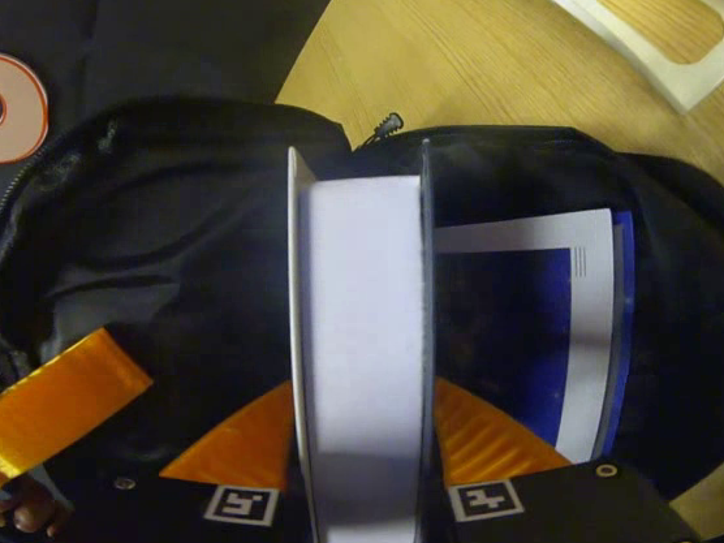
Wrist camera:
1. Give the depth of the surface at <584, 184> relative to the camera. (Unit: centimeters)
approximately 18.0 centimeters
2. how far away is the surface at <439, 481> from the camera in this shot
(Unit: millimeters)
approximately 88 millimeters
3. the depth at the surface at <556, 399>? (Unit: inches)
approximately 7.4 inches
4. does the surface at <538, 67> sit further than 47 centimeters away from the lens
no
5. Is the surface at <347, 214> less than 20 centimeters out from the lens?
yes
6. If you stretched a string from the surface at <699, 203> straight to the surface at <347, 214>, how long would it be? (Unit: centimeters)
approximately 16.7 centimeters
